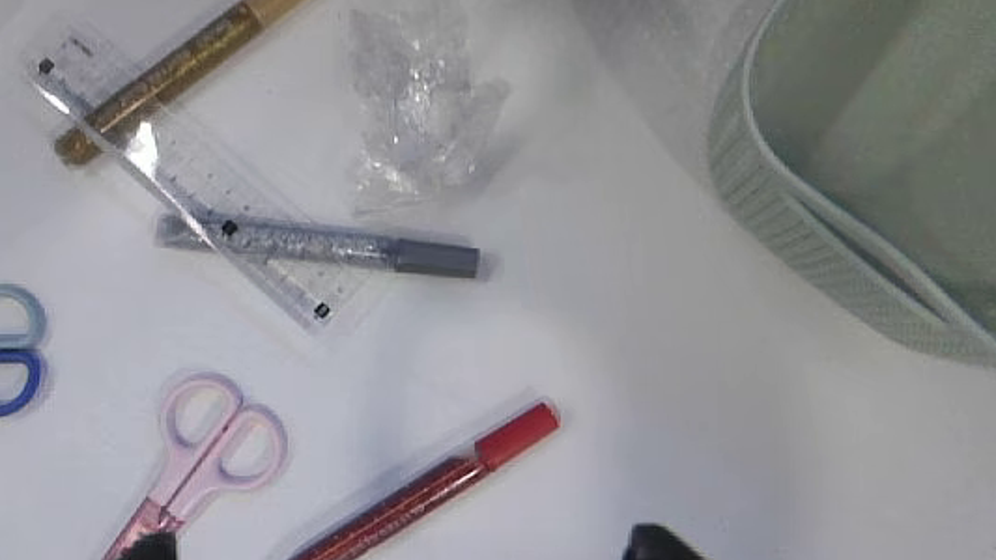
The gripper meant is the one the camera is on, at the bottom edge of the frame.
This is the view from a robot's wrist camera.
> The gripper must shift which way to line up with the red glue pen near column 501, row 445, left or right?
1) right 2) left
1
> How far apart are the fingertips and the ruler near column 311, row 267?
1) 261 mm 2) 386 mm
1
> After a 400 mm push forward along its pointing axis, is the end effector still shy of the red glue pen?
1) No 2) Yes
1
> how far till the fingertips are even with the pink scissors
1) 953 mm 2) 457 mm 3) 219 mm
3
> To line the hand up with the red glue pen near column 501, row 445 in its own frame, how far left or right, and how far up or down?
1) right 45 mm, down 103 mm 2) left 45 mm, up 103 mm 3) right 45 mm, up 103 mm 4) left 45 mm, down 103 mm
1
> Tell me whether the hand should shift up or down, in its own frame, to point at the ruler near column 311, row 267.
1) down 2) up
1
